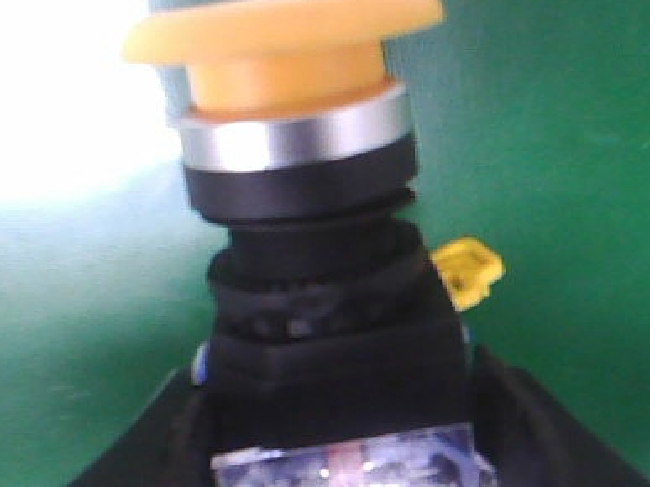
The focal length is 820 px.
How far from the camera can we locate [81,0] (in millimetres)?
127

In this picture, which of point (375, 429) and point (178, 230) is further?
point (178, 230)

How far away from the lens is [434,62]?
131 millimetres

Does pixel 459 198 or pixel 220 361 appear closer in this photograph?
pixel 220 361

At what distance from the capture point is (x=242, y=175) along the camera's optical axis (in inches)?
3.97

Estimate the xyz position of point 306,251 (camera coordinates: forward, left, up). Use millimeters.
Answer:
(103, 2, -1)

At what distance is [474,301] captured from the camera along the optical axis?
0.454ft

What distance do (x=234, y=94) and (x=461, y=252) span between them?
5.4 centimetres

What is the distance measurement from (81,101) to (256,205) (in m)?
0.045

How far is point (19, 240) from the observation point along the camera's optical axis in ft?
0.444

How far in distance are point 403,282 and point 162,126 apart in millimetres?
50

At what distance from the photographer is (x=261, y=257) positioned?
0.345 ft

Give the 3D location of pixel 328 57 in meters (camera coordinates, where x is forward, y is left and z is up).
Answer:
(0.099, 0.000, 0.022)

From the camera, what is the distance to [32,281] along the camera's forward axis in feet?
0.449

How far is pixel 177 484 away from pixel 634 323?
8.9cm

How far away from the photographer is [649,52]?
0.438 ft

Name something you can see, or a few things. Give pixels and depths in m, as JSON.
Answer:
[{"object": "button", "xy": [311, 256], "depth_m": 0.103}]
